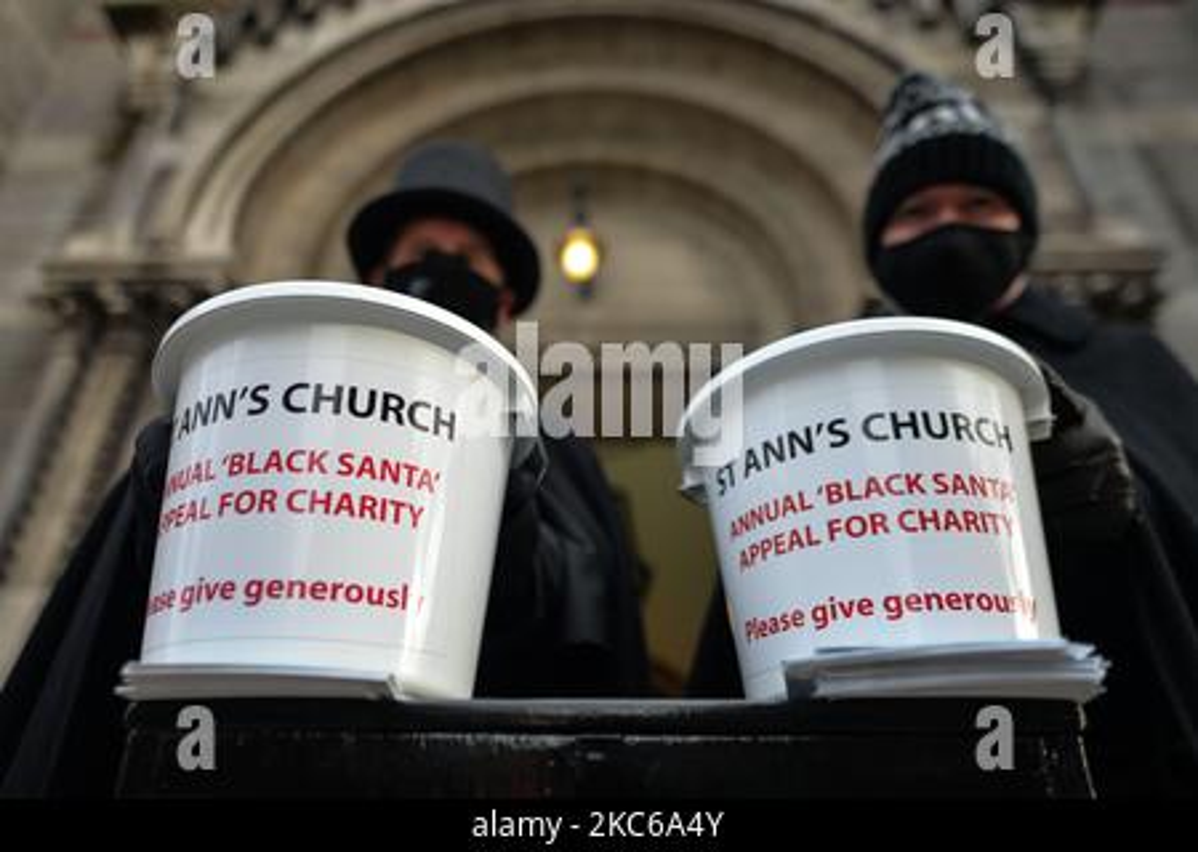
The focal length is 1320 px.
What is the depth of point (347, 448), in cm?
90.2
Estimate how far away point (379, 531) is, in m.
0.90
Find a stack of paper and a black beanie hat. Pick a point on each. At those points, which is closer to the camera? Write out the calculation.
Stack of paper: at (951, 672), depth ≈ 84.2 cm
Black beanie hat: at (943, 153), depth ≈ 154.9 cm
Depths: 84.2 < 154.9
Answer: stack of paper
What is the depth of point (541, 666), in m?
1.33
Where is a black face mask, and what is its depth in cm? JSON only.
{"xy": [954, 270], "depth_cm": 139.5}
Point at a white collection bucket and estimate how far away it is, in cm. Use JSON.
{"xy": [334, 485], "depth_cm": 89.5}
